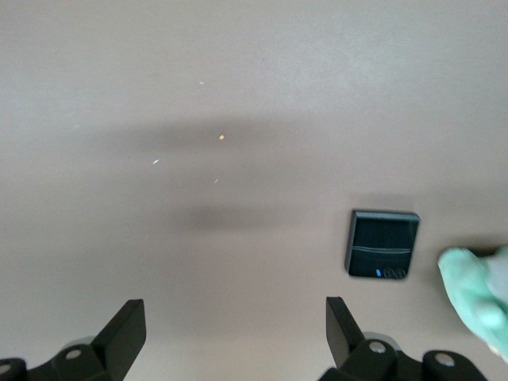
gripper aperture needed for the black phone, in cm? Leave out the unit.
7.5
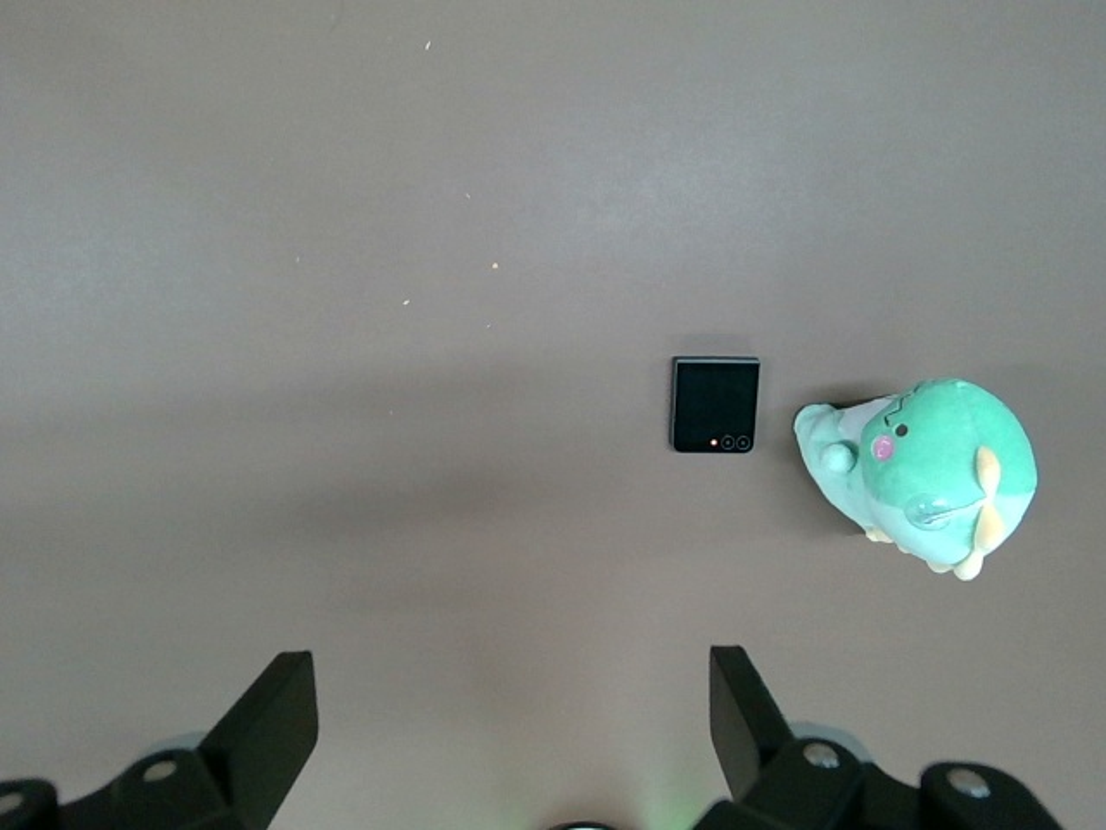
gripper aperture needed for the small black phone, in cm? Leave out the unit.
7.3
